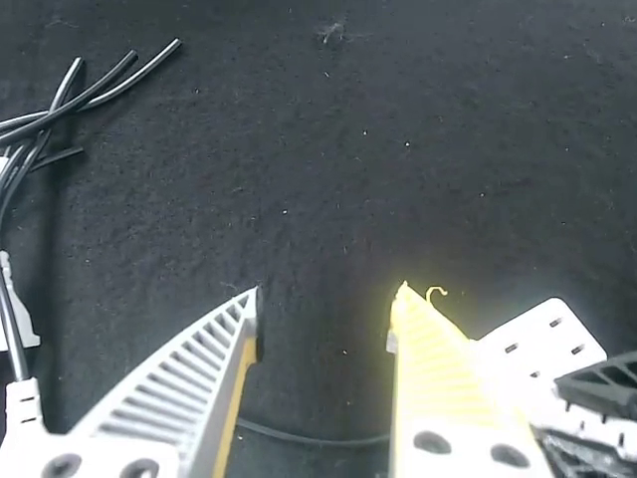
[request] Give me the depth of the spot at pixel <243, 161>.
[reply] 224 mm
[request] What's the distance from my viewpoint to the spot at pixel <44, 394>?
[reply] 171 mm
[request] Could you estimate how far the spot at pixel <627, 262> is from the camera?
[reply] 210 mm
